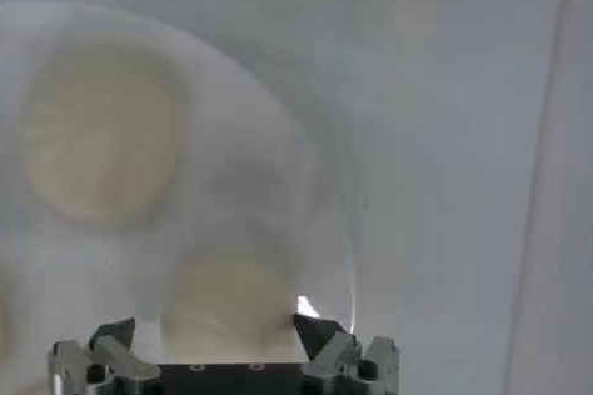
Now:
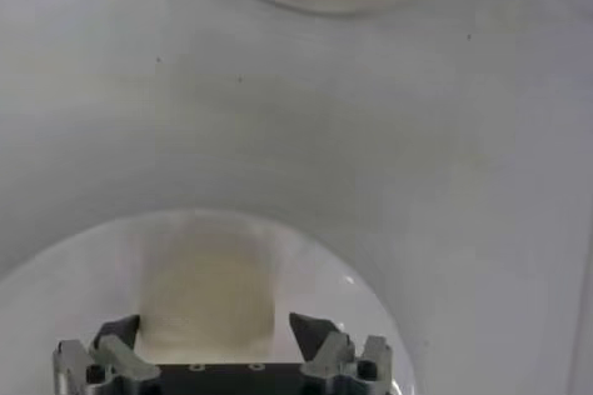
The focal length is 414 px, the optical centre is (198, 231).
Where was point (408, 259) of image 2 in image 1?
[343, 102]
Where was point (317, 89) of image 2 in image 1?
out of view
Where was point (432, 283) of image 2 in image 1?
[370, 132]
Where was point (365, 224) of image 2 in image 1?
[292, 58]
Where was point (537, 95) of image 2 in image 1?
out of view
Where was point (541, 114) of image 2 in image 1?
out of view
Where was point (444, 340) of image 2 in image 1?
[386, 198]
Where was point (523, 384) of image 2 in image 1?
[474, 253]
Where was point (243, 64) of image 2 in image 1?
out of view
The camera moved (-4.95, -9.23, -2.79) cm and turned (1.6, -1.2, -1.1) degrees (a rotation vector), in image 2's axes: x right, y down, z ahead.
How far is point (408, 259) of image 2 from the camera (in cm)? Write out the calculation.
Match in image 1: (343, 102)
Lens distortion: small
With the camera's turn undone = (343, 102) rotated by (-1.6, 1.2, 1.1) degrees = (354, 117)
Disparity in y = 117 − 259 = -142 px
Pixels from centre = 117 − 231 = -114 px
Depth = (focal length × move down − pixels from centre × move ahead) / disparity = (414 × (-9.23) − (-114) × (-2.79)) / (-142) = (-3821.22 − 318.06) / (-142) = -4139.28 / (-142) = 29.1 cm
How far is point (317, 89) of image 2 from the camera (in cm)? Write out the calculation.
Match in image 1: out of view, so can't triangulate
Depth ≈ 26.7 cm
